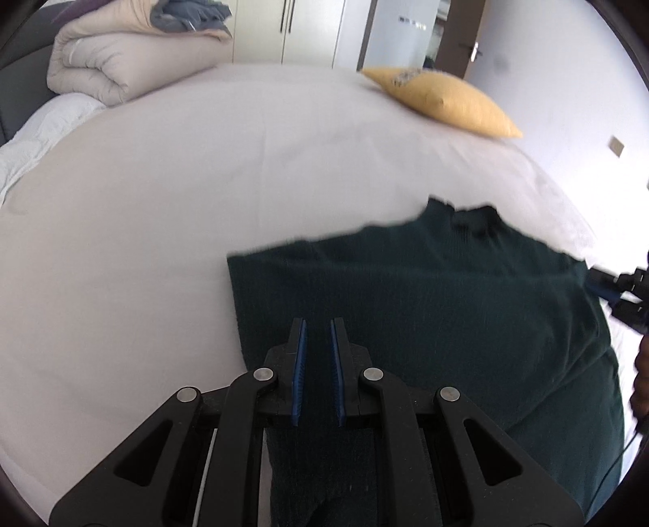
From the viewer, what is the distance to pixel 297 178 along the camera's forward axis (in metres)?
0.285

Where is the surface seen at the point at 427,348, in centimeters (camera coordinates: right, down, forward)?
(7.8, 6.0, 15.7)

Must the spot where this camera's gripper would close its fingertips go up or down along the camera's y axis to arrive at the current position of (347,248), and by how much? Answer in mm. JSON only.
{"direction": "up", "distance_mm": 48}

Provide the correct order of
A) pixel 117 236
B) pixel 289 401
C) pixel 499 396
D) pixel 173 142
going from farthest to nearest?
1. pixel 173 142
2. pixel 117 236
3. pixel 499 396
4. pixel 289 401

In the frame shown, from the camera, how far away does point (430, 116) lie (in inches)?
22.25

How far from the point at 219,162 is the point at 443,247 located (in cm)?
29.0

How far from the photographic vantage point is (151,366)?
0.137m

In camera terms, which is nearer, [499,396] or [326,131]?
[499,396]

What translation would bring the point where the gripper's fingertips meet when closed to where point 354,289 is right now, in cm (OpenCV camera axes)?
(2.8, -1.6, 5.3)

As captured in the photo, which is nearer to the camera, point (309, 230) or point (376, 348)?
point (376, 348)

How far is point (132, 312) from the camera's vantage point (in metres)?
0.158

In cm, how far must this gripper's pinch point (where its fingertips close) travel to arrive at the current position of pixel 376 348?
5.2

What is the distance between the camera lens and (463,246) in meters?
0.239

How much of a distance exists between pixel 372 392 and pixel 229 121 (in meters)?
0.473

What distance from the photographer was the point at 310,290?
180mm

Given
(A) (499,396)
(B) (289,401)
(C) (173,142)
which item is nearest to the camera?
(B) (289,401)

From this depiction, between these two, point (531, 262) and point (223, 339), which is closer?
point (223, 339)

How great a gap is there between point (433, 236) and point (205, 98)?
0.623 metres

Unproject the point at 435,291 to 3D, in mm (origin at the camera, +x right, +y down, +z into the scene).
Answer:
(96, 22, 186)

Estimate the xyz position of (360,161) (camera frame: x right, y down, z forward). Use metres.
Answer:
(0.062, -0.147, 0.334)

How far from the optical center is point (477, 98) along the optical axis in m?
0.516

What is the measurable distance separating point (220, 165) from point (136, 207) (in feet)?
0.393

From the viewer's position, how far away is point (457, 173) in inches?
14.67

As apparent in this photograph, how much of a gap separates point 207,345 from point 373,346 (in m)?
0.113

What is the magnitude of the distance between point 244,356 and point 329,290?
0.077 m

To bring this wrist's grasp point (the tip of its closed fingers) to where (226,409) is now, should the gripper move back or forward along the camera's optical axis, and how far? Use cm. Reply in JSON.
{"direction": "back", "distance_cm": 7.2}

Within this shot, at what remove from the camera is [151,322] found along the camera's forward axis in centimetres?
15.6
